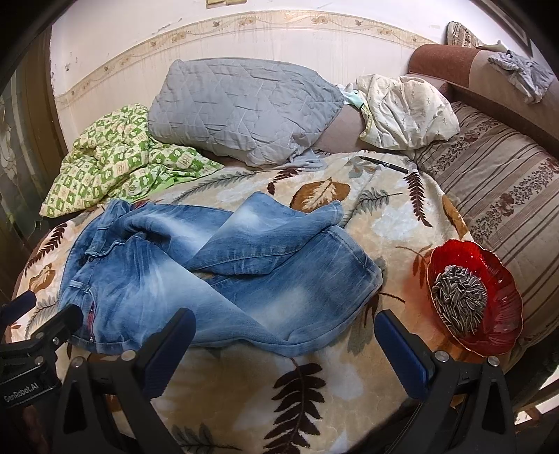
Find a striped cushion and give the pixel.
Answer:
(507, 196)

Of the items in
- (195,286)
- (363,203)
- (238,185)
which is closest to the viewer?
(195,286)

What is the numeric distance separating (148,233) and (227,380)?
0.859 feet

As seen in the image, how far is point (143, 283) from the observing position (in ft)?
0.888

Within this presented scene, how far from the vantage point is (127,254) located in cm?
29.9

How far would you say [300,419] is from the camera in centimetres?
17.0

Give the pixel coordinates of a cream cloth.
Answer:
[405, 112]

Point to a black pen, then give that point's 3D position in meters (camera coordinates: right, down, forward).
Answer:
(384, 164), at (0.300, -0.241, 0.552)

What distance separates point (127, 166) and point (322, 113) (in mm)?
576

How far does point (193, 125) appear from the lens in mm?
484

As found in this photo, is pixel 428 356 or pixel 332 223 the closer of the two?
pixel 428 356

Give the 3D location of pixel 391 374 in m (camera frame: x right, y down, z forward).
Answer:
(0.125, 0.147, 0.192)

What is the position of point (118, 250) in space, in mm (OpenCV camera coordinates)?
(-297, 7, 304)

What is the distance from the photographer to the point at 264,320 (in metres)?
0.249

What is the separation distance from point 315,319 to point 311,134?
494 mm

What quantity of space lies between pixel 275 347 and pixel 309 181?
1.302 ft

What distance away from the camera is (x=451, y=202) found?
397mm

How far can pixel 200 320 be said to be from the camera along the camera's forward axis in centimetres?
21.2

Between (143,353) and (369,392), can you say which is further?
(369,392)

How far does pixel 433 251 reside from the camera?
0.262 metres
